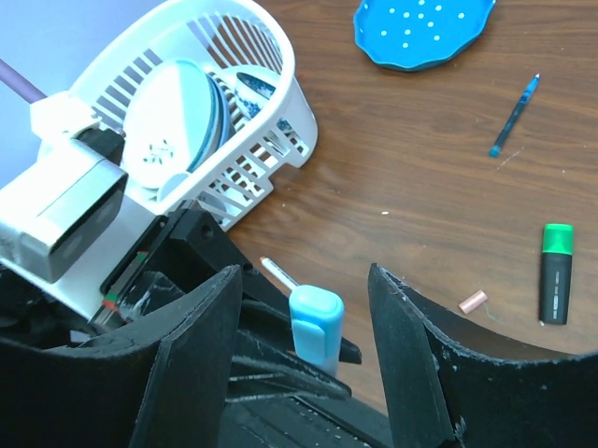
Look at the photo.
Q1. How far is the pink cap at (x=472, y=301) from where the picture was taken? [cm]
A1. roughly 40.6 cm

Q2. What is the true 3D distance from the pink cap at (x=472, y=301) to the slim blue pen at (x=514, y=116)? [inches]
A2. roughly 9.3 in

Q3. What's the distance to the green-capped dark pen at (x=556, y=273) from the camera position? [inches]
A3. roughly 14.9 in

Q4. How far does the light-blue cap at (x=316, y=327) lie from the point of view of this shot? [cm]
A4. roughly 15.2 cm

